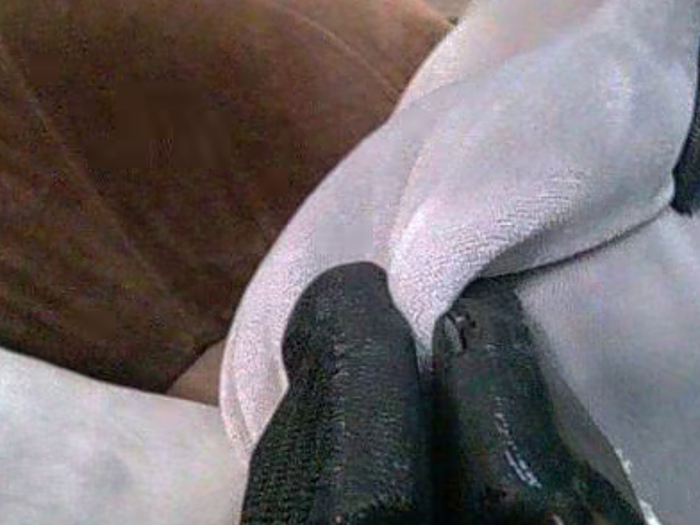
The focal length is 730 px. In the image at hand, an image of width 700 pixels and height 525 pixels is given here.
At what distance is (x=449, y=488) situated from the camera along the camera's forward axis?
6.4 cm

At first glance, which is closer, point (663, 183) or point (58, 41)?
point (663, 183)

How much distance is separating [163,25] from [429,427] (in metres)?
0.493

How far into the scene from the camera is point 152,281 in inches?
24.11

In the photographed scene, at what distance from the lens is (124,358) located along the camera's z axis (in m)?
0.631

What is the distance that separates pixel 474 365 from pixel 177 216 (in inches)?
20.88

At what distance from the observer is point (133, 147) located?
1.792 feet

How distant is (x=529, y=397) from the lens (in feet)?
0.219

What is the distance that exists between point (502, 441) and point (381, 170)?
0.186 ft

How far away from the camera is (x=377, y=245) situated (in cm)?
9.7

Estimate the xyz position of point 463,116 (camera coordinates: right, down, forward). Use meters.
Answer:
(0.016, -0.020, 0.102)

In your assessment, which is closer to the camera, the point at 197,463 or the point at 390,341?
the point at 390,341

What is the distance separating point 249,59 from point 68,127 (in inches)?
6.08

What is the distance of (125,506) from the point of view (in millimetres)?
382

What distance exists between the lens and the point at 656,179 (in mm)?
104

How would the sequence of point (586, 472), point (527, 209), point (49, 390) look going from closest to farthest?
1. point (586, 472)
2. point (527, 209)
3. point (49, 390)

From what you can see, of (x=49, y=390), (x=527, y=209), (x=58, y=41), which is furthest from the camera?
(x=58, y=41)

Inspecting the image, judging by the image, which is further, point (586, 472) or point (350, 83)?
point (350, 83)

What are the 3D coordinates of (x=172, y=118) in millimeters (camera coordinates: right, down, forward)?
(-129, -105, 530)

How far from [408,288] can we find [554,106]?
0.034m

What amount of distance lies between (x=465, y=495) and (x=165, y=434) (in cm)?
40.2

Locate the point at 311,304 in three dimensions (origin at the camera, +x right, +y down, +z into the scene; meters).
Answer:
(-0.004, 0.005, 0.084)

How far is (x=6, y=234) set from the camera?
558 millimetres
